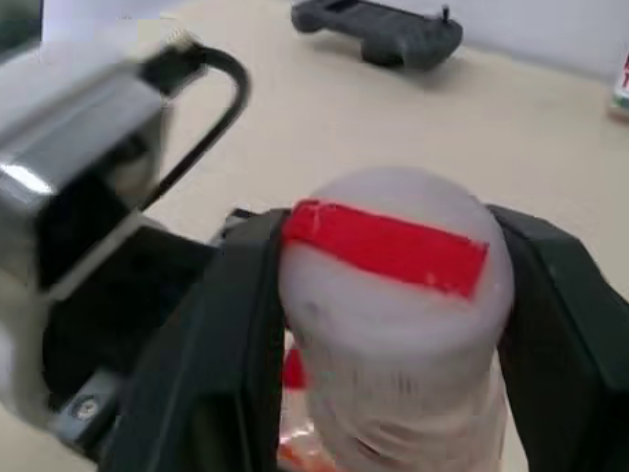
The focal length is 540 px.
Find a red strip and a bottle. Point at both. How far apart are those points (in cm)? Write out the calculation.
Red strip: at (416, 255), depth ≈ 7.9 cm
Bottle: at (405, 399), depth ≈ 7.9 cm
Offset across the image ≈ 2.1 cm
Depth offset = 7.9 - 7.9 = 0.0 cm
Straight-line distance = √(offset across the image² + depth offset²) = √(2.1² + 0.0²) = 2.1 cm
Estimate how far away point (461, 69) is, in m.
0.66
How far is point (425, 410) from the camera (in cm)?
8.1
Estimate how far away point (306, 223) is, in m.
0.09
